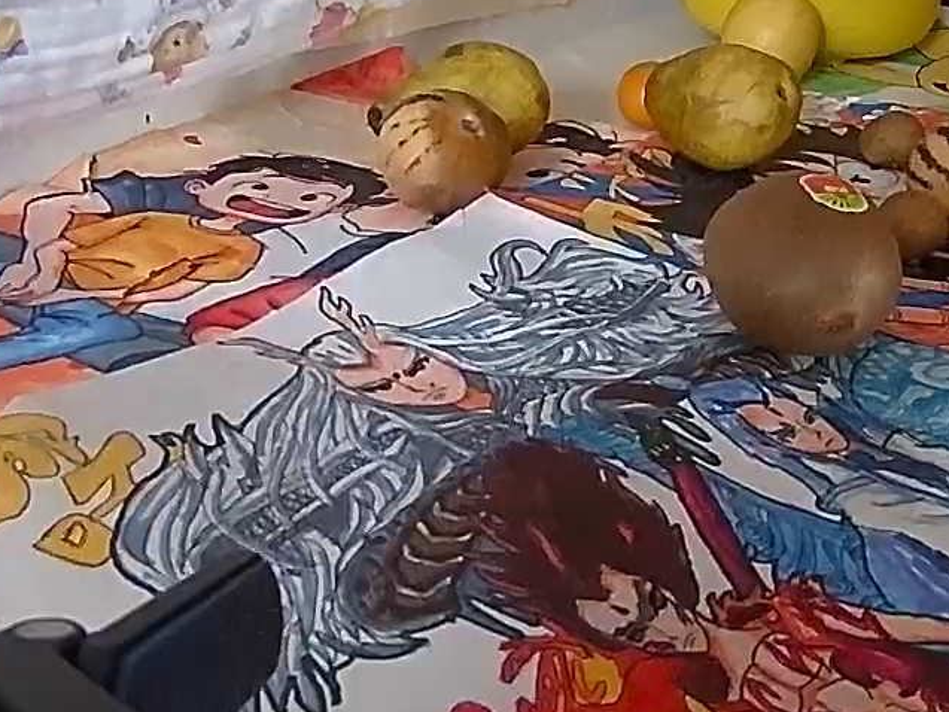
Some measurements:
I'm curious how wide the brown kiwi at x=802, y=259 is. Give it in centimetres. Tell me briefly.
The brown kiwi at x=802, y=259 is approximately 5.6 cm in width.
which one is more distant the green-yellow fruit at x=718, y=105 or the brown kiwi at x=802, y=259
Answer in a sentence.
Of the green-yellow fruit at x=718, y=105 and the brown kiwi at x=802, y=259, the one with the larger depth is the green-yellow fruit.
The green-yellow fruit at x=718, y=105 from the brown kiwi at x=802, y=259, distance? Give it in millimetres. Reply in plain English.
Straight-line distance, the green-yellow fruit at x=718, y=105 to the brown kiwi at x=802, y=259: 162 mm.
